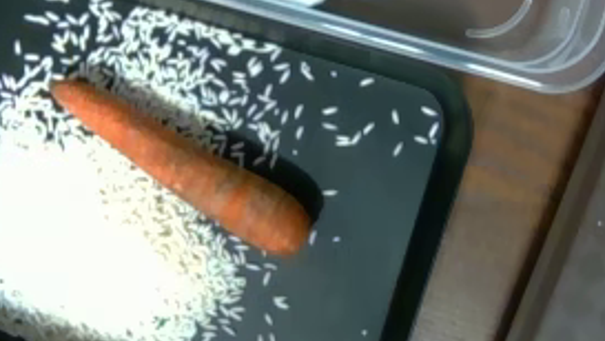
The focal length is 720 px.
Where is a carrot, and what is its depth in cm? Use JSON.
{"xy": [236, 198], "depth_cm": 30.0}
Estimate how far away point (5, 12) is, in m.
0.330
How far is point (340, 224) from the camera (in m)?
0.323
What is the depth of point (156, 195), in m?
0.329
